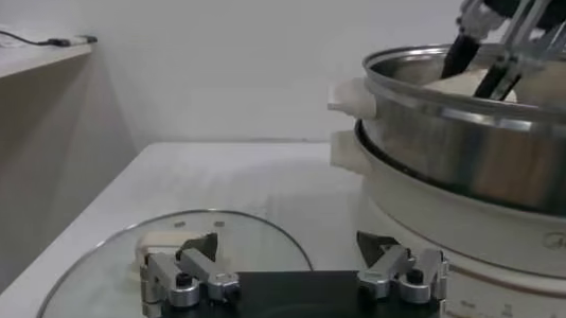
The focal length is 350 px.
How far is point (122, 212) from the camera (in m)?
0.52
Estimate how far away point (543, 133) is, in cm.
21.2
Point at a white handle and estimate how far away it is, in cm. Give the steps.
Location: (350, 96)
Endpoints: (328, 94), (374, 100)
Size in pixels = √((374 - 328)² + (100 - 94)²) = 46 px
Physical size ≈ 4.5 cm
Distance from the camera = focal length · physical size / size in pixels = 350 · 4.5 / 46 = 34.2 cm
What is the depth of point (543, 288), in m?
0.26
